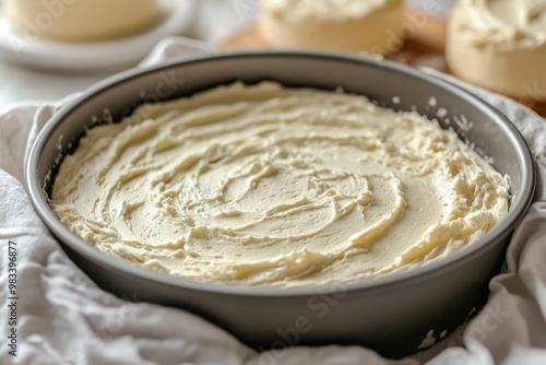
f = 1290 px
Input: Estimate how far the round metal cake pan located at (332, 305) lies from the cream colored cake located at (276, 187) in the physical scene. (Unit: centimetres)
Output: 11.3
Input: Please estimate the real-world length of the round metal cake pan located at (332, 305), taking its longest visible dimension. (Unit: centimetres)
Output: 21.4
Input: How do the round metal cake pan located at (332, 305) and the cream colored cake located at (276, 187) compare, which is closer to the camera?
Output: round metal cake pan
